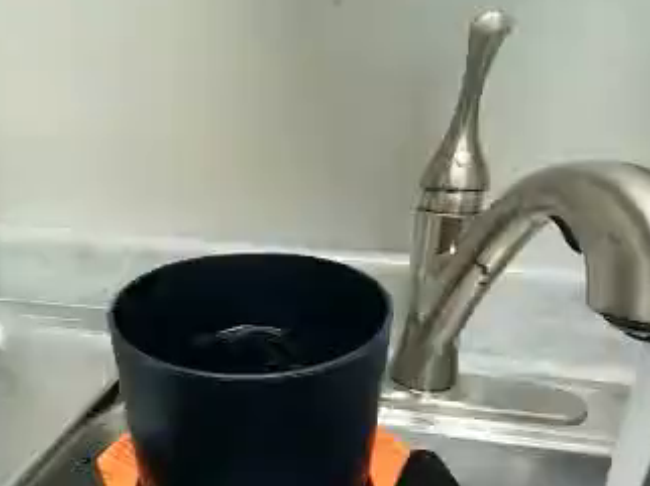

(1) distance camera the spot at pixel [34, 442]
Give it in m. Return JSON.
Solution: {"estimate_m": 0.314}
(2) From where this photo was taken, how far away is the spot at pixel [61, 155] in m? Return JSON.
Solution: {"estimate_m": 0.505}
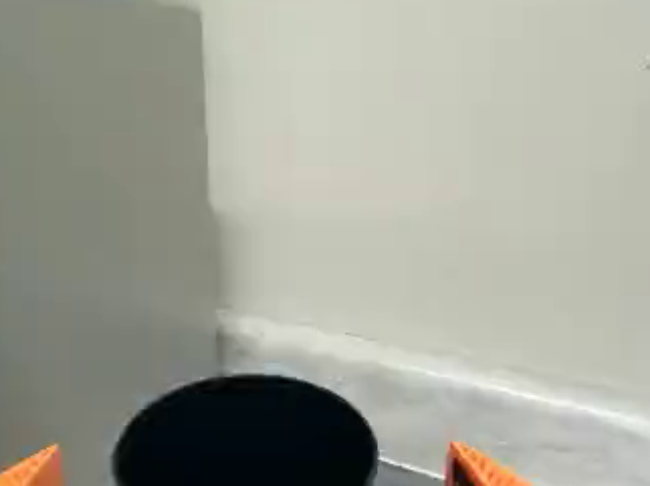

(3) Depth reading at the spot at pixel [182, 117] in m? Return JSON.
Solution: {"estimate_m": 0.306}
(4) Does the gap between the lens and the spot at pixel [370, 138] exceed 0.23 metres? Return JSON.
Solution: {"estimate": true}
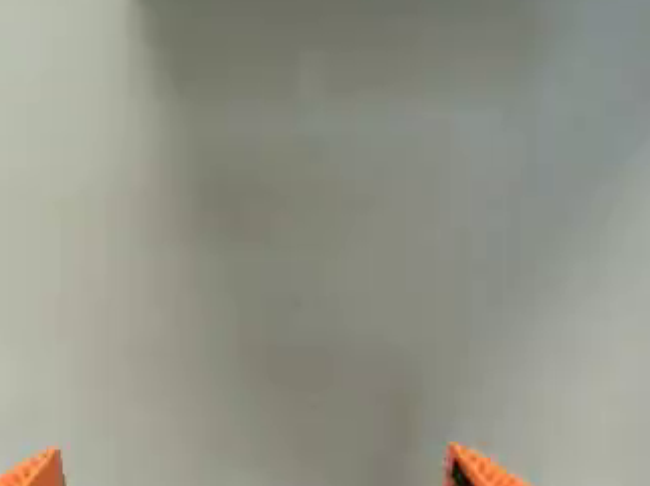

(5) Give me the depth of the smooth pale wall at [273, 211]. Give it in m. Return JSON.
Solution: {"estimate_m": 0.304}
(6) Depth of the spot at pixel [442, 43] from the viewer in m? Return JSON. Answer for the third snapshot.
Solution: {"estimate_m": 0.283}
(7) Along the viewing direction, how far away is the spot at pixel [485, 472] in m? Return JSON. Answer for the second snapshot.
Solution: {"estimate_m": 0.151}
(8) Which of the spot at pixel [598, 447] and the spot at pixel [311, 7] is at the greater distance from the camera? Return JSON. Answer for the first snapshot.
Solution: {"estimate": "spot at pixel [311, 7]"}
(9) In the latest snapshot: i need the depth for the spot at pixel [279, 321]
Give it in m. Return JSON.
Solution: {"estimate_m": 0.319}
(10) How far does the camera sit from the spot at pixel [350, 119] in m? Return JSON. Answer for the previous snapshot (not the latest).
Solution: {"estimate_m": 0.371}
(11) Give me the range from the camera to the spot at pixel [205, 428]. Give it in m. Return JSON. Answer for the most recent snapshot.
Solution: {"estimate_m": 0.341}
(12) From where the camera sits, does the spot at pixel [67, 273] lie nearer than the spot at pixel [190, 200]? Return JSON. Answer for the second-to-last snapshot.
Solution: {"estimate": true}
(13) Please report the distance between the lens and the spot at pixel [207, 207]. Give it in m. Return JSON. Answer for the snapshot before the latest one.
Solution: {"estimate_m": 0.340}
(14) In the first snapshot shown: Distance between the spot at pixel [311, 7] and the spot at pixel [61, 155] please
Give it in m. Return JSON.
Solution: {"estimate_m": 0.286}
